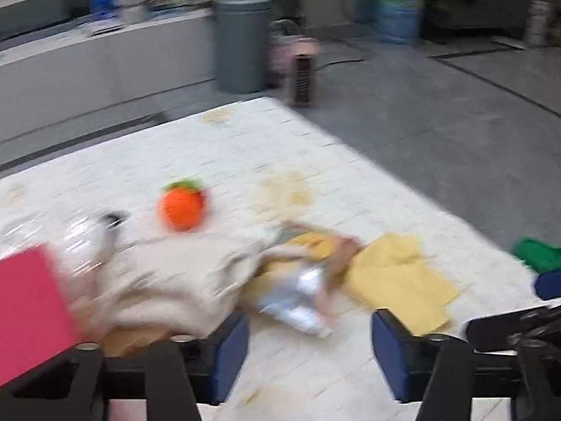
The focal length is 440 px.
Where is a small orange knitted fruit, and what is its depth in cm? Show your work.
Position in the image: (183, 198)
Edges: (158, 205), (205, 205)
Size in the image = 205 − 158 = 47 px
Real size ≈ 4.6 cm
Depth = focal length × real size / size in the image = 440 × 4.6 / 47 = 43.1 cm
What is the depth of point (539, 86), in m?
2.201
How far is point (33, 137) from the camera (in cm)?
134.9
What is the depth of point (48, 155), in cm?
125.3
